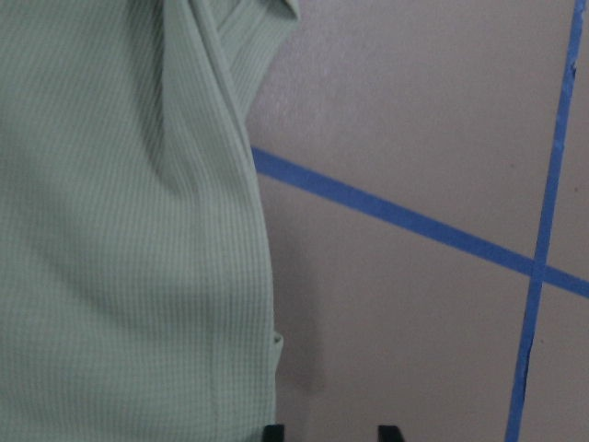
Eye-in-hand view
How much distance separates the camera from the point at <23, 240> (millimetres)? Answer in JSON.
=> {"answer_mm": 150}
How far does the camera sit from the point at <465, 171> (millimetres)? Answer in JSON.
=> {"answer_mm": 238}
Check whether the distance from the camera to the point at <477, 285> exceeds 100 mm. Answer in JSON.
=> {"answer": true}
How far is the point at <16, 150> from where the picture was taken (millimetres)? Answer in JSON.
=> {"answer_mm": 149}
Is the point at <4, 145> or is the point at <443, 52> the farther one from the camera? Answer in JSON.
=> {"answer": "point at <443, 52>"}
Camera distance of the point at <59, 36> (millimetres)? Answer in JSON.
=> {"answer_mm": 159}
